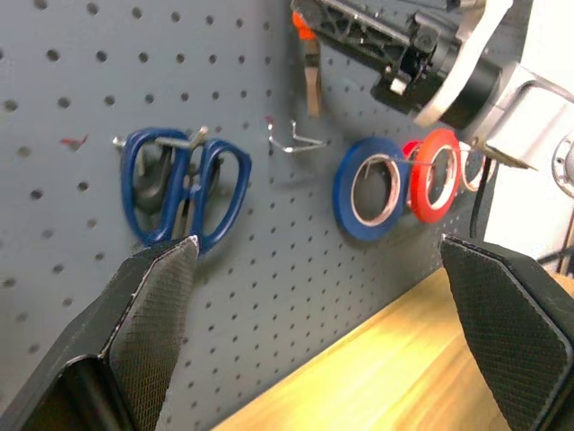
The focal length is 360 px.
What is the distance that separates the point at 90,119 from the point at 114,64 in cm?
3.6

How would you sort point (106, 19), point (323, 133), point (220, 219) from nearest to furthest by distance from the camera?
point (106, 19)
point (220, 219)
point (323, 133)

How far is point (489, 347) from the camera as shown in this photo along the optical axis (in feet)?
0.258

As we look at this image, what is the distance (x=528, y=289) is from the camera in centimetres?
6.9

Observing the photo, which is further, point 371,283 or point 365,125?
point 371,283

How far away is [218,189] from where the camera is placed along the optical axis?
0.910ft

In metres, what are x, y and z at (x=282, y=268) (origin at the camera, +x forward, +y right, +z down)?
(0.350, -0.004, 0.051)

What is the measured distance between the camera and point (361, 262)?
44.0cm

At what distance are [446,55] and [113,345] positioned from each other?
23.0cm

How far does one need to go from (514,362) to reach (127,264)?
0.084 m

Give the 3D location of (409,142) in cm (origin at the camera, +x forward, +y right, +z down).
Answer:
(43.4, 15.1, -9.2)

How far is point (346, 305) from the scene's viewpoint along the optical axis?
445mm

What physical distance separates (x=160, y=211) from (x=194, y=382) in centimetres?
18.0

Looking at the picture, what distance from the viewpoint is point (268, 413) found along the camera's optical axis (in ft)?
1.156

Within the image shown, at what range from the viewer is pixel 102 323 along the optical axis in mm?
63

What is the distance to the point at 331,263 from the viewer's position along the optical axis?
400 mm

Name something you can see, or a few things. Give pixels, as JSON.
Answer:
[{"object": "empty wire hook", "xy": [292, 135]}]

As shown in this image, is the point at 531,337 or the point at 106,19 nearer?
the point at 531,337
